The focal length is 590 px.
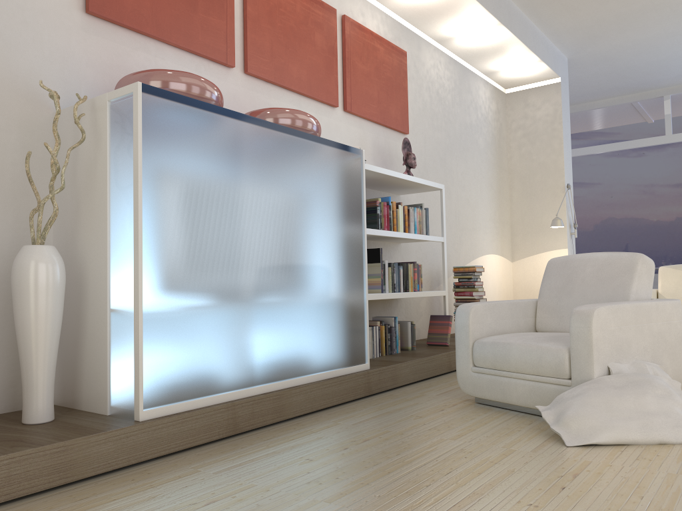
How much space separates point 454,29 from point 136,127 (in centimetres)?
437

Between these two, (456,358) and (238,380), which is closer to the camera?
(238,380)

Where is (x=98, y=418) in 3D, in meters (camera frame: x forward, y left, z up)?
(2.46, 1.01, -0.68)

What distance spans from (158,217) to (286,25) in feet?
7.55

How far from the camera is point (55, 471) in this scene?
6.78ft

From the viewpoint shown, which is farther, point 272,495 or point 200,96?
point 200,96

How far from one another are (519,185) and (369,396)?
4.85 m

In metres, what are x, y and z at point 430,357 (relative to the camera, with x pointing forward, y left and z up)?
(4.31, -0.65, -0.75)

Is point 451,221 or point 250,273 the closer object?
point 250,273

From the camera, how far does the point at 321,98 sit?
4.51m

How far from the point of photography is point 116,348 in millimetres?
2498

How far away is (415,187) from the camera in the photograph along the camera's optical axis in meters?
5.06

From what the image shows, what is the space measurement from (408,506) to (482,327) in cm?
178

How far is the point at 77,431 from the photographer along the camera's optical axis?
2.24m

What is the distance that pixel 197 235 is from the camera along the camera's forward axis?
2661 mm

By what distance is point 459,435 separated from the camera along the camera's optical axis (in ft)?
8.82

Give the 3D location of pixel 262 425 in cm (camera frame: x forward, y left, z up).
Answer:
(289, 39, -83)

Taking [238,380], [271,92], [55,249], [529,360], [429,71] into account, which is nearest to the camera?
[55,249]

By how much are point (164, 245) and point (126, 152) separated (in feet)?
1.39

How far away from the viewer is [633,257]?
10.9 ft

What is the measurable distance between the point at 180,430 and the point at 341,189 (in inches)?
67.0

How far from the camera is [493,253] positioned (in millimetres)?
7208

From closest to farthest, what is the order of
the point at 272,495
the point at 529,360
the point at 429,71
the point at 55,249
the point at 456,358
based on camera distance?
the point at 272,495, the point at 55,249, the point at 529,360, the point at 456,358, the point at 429,71
